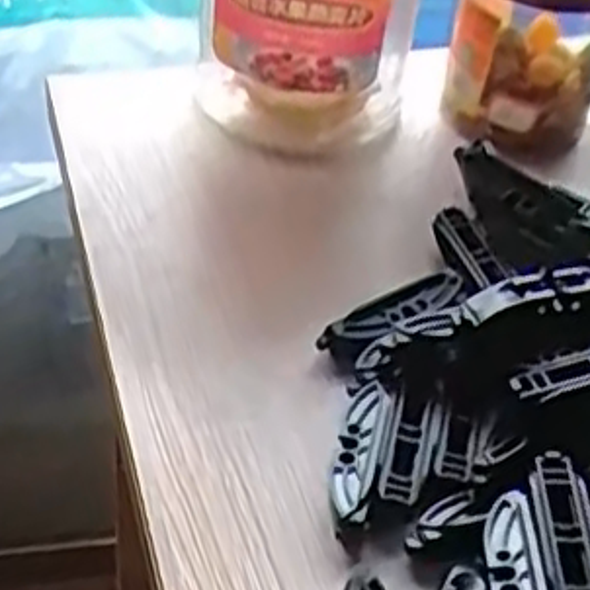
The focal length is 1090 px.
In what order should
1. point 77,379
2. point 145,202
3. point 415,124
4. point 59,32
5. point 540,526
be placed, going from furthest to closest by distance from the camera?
point 77,379 → point 59,32 → point 415,124 → point 145,202 → point 540,526

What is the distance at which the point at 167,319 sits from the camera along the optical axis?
505 mm

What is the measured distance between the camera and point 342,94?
598 millimetres

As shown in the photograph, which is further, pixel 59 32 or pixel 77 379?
pixel 77 379

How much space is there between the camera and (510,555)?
0.382 meters

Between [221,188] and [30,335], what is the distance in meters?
0.714

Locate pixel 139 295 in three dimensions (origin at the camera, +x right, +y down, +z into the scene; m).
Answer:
(-0.073, 0.001, 0.510)

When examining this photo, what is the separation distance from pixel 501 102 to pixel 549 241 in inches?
4.66

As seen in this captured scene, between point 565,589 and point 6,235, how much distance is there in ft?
2.711

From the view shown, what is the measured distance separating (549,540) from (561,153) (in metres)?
0.307

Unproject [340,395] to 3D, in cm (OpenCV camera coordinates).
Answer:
(2.0, 4.3, 46.5)

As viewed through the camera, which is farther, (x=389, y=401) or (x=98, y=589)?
(x=98, y=589)

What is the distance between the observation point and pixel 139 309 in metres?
0.507

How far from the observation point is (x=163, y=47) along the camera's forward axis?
1.180 meters

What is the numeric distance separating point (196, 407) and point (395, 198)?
0.208 meters

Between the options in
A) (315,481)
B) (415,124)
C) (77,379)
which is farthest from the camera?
(77,379)

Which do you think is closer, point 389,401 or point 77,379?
point 389,401

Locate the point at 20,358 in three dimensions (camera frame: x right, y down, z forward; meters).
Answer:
(-0.324, 0.075, 1.269)

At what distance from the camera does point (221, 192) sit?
0.587m

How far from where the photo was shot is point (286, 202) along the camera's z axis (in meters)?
0.596

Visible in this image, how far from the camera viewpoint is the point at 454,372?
45.6 centimetres

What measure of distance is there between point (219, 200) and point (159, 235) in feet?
0.209

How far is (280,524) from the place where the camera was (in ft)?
1.379
